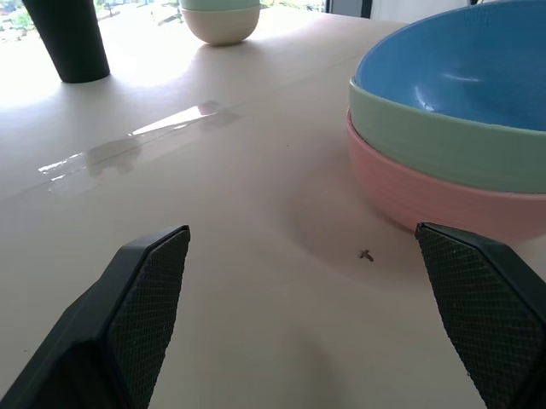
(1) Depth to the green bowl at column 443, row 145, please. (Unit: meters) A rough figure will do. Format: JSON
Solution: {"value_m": 0.14}
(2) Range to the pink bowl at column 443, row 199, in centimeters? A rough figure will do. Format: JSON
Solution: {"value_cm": 15}
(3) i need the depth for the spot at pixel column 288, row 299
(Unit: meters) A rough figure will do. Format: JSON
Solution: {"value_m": 0.16}
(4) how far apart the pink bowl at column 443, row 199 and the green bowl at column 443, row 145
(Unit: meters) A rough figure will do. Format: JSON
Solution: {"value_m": 0.03}
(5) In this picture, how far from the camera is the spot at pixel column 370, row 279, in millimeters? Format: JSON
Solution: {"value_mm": 171}
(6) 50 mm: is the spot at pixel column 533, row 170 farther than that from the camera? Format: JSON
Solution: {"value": true}
